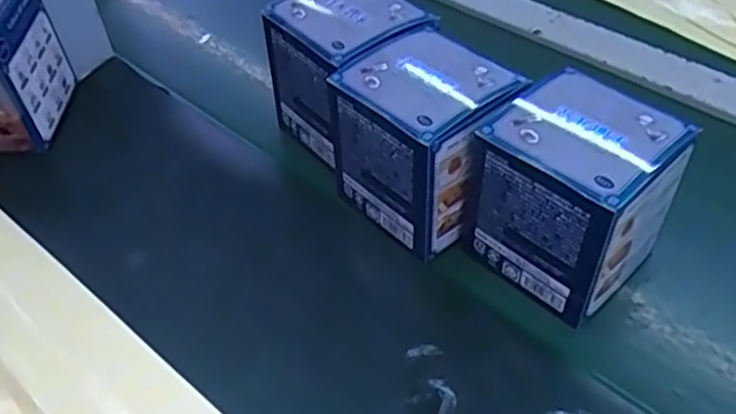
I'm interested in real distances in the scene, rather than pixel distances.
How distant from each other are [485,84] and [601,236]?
0.102m

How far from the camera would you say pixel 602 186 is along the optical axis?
313mm

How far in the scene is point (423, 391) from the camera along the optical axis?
1.120ft

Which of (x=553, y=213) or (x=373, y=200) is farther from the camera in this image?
(x=373, y=200)

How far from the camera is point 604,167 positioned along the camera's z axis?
0.320 meters

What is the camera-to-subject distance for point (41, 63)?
18.69 inches

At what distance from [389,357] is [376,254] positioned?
0.242ft

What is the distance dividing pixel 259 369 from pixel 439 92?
0.180 meters

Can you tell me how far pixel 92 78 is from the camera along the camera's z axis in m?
0.526

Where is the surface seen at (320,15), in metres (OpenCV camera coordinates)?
(-0.029, -0.118, 0.424)

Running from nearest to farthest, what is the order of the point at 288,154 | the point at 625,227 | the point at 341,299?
the point at 625,227 < the point at 341,299 < the point at 288,154

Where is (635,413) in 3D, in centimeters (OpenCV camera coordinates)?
(13.0, 10.0, 33.3)

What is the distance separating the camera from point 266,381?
1.216ft

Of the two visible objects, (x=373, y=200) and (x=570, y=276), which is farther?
(x=373, y=200)

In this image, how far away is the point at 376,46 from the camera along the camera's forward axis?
40.2 centimetres

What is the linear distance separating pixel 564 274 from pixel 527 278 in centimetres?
3.0

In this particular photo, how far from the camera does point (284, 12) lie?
16.89 inches

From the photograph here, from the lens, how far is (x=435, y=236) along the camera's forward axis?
0.391 meters

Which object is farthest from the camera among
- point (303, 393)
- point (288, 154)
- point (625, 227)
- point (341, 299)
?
point (288, 154)

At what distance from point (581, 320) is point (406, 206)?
0.112 m

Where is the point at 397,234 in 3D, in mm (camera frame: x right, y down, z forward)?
(18, 16, 404)

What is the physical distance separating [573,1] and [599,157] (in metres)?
0.381
